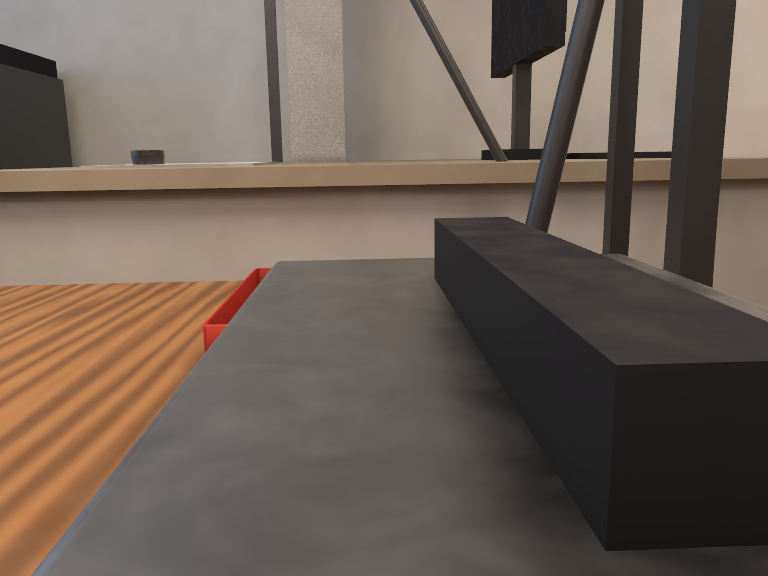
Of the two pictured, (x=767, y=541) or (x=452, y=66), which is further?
(x=452, y=66)

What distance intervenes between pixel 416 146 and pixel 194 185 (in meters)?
2.278

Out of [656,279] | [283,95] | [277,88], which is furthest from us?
[283,95]

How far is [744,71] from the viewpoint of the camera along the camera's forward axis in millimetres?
3695

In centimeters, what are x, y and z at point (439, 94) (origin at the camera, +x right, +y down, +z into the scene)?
(31.5, -110.0, 365.5)

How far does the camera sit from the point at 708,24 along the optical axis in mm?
875

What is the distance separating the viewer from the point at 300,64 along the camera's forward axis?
2.882 meters

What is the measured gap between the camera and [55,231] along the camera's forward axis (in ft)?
5.441

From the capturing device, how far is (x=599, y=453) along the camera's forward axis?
16.8 centimetres

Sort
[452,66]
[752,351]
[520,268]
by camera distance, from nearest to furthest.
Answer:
1. [752,351]
2. [520,268]
3. [452,66]

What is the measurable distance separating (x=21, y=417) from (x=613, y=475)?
617 millimetres

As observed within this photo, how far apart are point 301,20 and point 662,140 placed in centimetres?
221.4

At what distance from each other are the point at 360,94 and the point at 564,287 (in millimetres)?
3570

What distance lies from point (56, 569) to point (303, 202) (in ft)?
5.054

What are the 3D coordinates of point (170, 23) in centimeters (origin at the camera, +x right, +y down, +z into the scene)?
(-117.0, -145.0, 352.5)

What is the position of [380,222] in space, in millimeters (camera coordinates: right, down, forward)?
(-9, -172, 1686)

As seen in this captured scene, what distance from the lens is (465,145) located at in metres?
3.717

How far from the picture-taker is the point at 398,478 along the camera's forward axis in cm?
20.4

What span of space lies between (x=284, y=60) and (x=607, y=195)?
8.803 ft

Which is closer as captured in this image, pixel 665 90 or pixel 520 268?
pixel 520 268

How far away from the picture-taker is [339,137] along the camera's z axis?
2.952m

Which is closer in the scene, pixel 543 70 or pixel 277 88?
pixel 277 88

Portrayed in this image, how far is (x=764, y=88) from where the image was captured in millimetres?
3719
